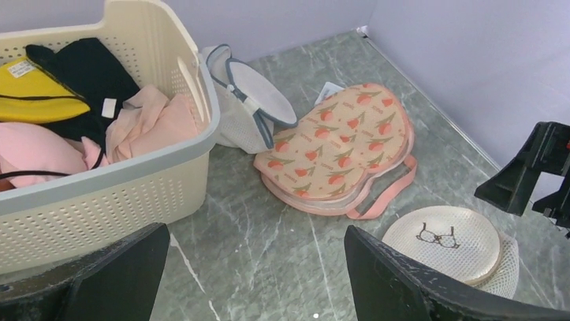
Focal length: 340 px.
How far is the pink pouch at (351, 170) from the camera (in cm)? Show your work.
Actual span ≈ 22.2 cm
Edge pixels: (310, 112), (381, 212)
Span in the image = √((381 - 310)² + (212 - 112)²) = 123 px
Depth = focal length × actual span / span in the image = 340 × 22.2 / 123 = 61.4 cm
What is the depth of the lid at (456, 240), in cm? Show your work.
Actual span ≈ 14.0 cm
Edge pixels: (404, 216), (499, 261)
Span in the image = √((499 - 404)² + (261 - 216)²) = 105 px
Depth = focal length × actual span / span in the image = 340 × 14.0 / 105 = 45.3 cm
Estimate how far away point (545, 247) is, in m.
0.60
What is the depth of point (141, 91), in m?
0.52
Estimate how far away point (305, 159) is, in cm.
57.7
